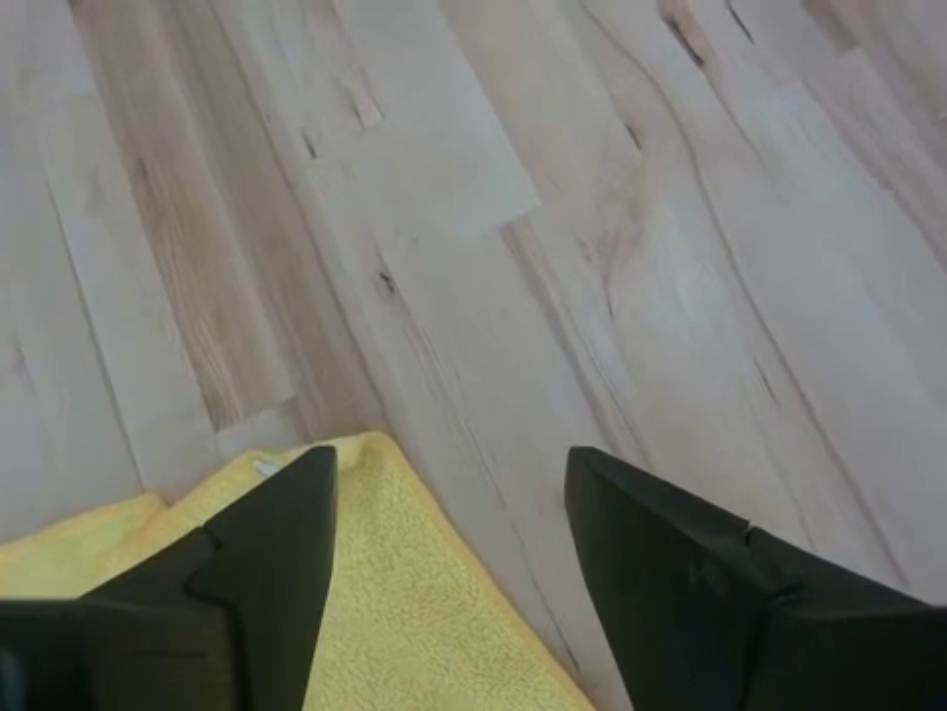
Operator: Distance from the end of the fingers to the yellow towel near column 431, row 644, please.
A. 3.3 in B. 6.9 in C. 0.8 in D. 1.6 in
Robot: B. 6.9 in
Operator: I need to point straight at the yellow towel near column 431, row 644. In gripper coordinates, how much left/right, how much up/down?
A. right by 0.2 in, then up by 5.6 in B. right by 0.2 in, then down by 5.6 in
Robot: B. right by 0.2 in, then down by 5.6 in
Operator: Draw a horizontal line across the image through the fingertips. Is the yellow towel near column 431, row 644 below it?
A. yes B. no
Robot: A. yes
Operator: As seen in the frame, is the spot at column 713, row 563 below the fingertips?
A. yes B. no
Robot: A. yes
